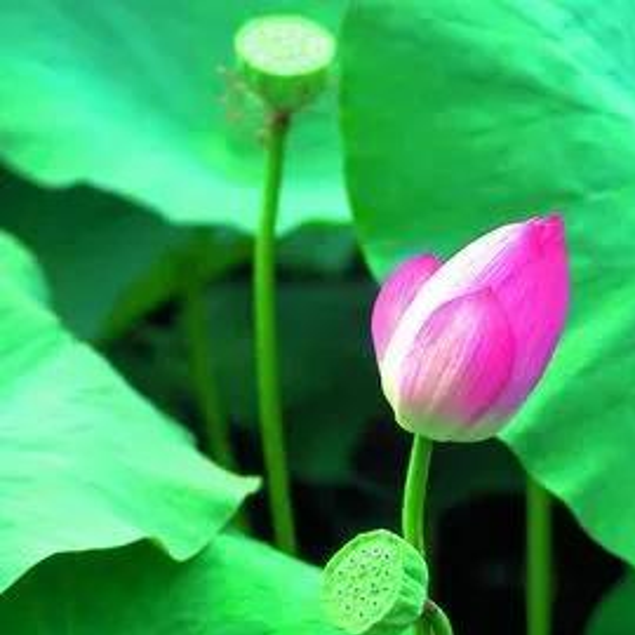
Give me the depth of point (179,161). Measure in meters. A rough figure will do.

2.31 m

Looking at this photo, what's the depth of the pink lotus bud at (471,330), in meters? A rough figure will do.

1.57 m

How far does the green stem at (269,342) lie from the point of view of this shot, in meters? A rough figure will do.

2.08 m

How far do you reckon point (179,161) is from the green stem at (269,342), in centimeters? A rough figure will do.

28 cm

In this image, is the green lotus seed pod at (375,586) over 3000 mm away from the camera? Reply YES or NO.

NO

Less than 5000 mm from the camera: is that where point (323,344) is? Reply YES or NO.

YES

